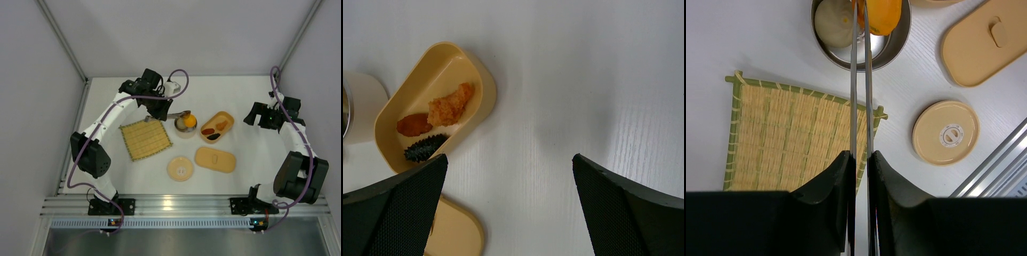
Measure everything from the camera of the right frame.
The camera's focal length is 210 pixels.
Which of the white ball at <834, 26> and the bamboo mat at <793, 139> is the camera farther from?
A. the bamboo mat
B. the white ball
A. the bamboo mat
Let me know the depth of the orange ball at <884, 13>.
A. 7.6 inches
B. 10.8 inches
A. 7.6 inches
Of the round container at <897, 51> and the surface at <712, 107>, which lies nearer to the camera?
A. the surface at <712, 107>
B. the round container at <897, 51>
B. the round container at <897, 51>
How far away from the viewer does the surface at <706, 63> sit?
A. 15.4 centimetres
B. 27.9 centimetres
B. 27.9 centimetres
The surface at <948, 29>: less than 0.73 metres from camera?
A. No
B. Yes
B. Yes
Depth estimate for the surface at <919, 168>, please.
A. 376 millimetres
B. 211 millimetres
A. 376 millimetres
